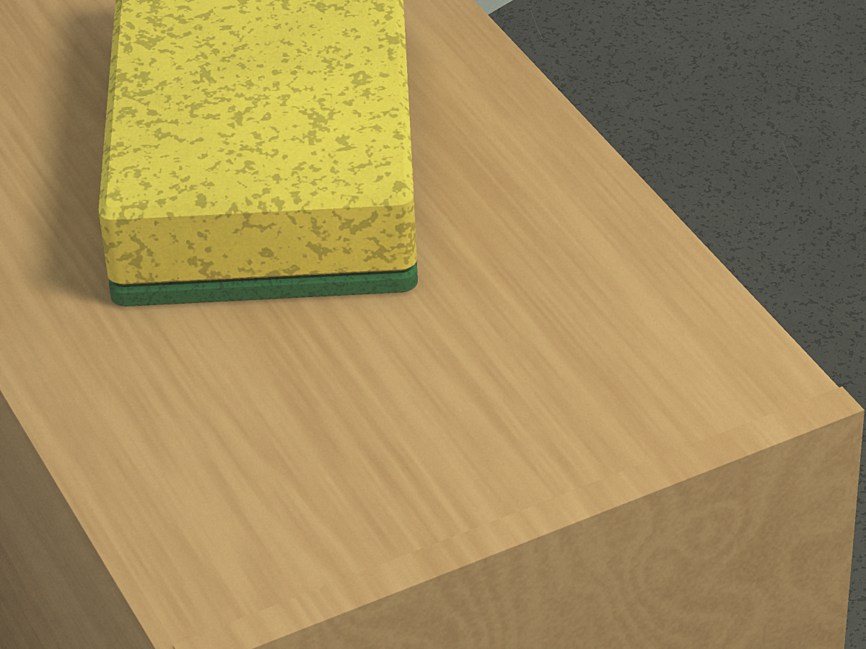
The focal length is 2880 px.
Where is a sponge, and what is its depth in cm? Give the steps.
Position in the image: (257, 151)
Endpoints: (103, 154), (410, 138)
Span in pixels = sqrt((410 - 103)**2 + (154 - 138)**2) = 307 px
Actual span ~ 7.3 cm
Distance = focal length * actual span / span in pixels = 2880 * 7.3 / 307 = 68.5 cm
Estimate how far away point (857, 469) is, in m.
0.662
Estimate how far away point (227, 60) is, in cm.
71.3
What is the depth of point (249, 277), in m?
0.683
